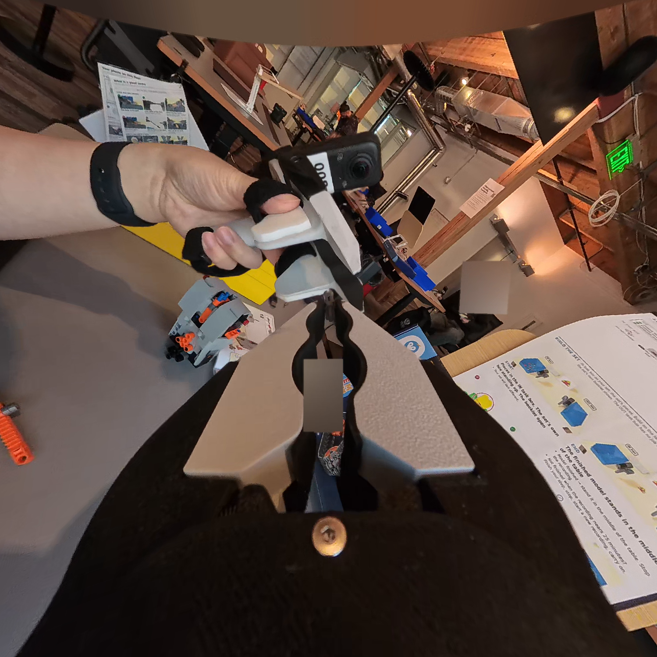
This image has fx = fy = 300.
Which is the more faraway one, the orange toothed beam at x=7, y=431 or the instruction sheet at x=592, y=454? instruction sheet
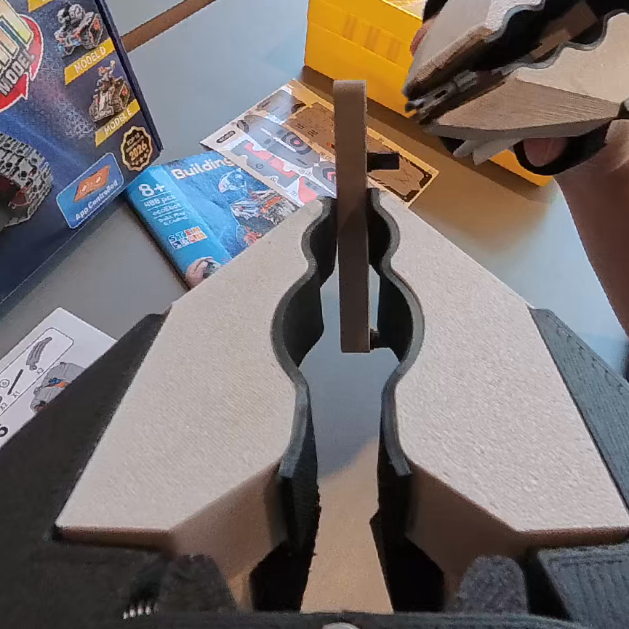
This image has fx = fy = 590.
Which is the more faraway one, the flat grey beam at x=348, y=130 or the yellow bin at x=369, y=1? yellow bin
